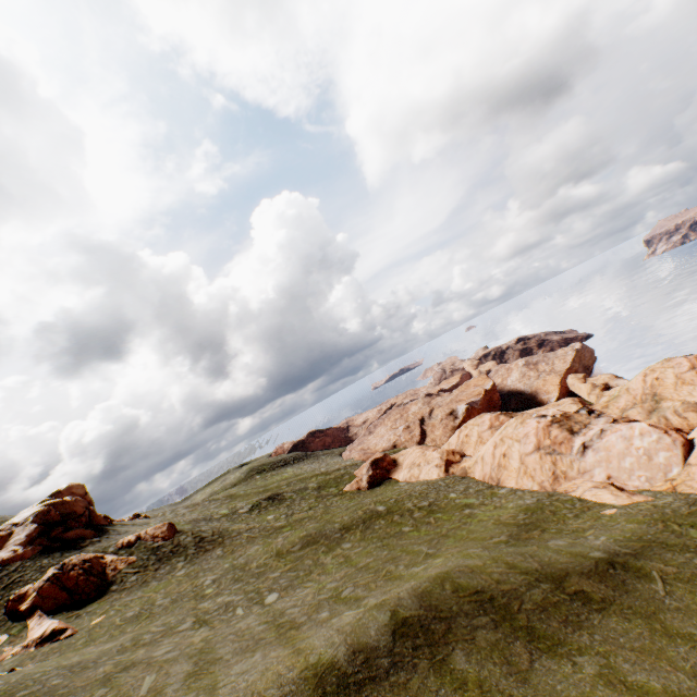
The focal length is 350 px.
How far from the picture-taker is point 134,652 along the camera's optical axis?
650 inches

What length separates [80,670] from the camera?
602 inches

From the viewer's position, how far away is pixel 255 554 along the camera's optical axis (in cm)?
2988

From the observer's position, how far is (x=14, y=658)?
858 inches

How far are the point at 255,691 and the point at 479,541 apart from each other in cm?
1540

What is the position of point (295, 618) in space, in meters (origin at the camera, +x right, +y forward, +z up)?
(-2.46, 16.20, -12.53)

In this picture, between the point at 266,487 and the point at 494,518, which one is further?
the point at 266,487

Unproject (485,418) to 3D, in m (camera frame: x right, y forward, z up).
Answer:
(19.78, 50.44, -10.17)

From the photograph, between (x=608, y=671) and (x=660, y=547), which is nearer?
(x=608, y=671)

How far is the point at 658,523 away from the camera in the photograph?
18.9 metres

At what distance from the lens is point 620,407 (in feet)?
157

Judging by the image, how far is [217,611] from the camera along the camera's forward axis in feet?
68.9

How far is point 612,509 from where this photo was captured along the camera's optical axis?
23.0 m

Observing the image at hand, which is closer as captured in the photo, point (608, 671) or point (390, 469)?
point (608, 671)

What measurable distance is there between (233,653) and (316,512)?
90.6ft

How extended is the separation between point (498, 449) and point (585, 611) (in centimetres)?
2440

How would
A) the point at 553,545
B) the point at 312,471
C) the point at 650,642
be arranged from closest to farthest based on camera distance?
1. the point at 650,642
2. the point at 553,545
3. the point at 312,471

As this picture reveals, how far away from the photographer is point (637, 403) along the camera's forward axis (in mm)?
46062

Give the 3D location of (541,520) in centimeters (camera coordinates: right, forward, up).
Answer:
(1290, 2325, -1144)

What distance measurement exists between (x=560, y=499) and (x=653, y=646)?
707 inches

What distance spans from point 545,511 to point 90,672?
88.9ft

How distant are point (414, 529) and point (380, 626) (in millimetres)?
16844

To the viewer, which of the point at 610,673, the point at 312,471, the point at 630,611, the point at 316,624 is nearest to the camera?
the point at 610,673
